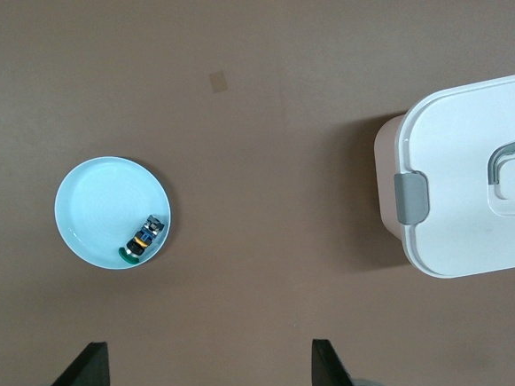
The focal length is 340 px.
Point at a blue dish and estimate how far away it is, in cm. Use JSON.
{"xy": [90, 196], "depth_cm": 55.9}
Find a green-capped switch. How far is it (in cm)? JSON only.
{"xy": [141, 244], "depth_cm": 54.2}
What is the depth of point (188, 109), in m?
0.54
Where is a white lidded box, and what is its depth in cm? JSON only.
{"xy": [453, 177], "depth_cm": 41.2}
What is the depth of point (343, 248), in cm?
59.0
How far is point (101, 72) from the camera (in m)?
0.52
